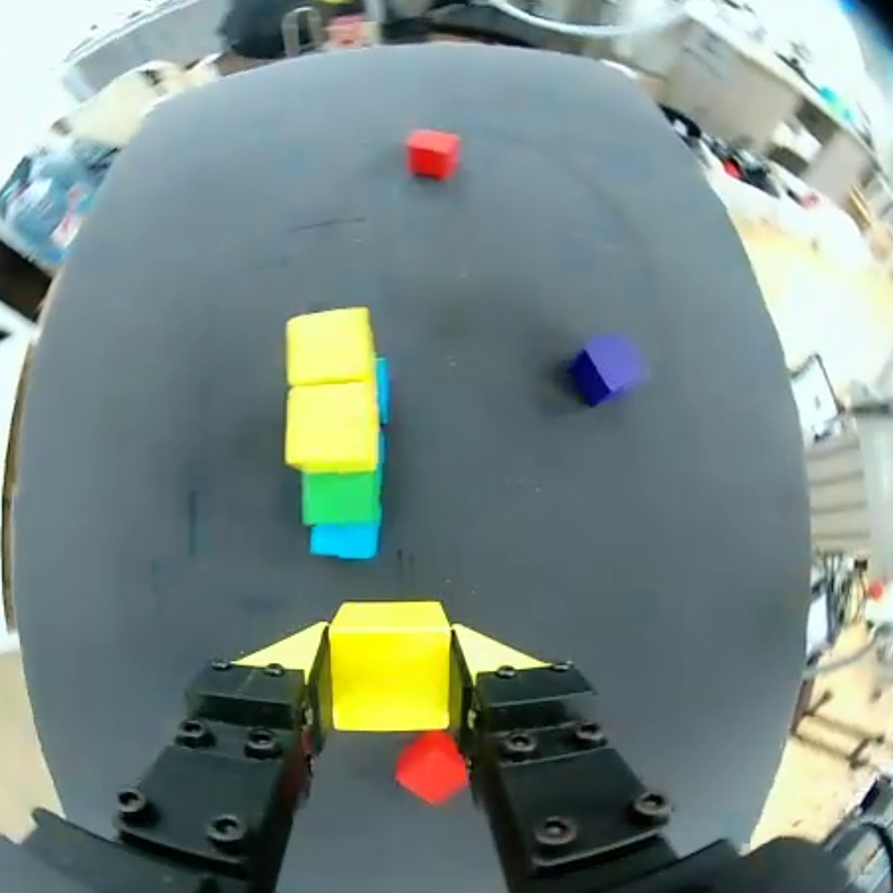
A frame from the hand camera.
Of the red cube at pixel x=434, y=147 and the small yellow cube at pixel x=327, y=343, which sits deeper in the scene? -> The red cube.
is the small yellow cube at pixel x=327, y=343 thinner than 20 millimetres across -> No.
